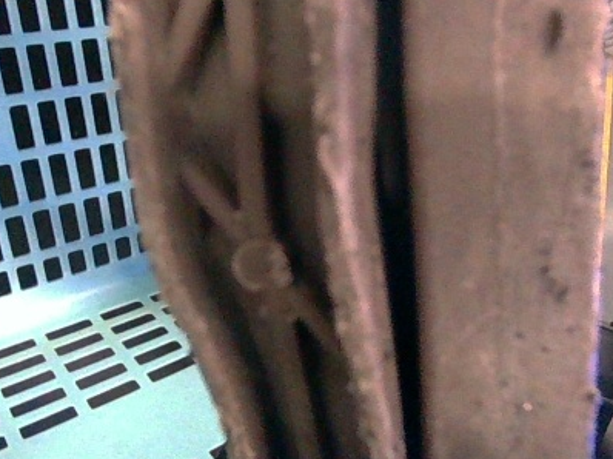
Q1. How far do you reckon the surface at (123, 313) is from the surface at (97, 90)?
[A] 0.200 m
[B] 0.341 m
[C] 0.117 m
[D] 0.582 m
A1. C

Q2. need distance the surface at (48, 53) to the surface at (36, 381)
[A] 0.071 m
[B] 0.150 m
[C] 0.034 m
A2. B

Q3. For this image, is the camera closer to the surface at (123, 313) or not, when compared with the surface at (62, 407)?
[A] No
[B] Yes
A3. A

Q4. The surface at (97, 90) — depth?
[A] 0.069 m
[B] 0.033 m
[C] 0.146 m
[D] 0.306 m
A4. D

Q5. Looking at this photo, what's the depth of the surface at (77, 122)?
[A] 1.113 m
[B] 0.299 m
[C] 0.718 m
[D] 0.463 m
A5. B

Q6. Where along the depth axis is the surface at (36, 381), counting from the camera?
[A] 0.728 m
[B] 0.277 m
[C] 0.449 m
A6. B

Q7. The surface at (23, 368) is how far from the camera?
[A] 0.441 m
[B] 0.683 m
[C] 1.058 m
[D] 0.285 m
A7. D

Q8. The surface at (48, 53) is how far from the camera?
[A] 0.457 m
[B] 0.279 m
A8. B

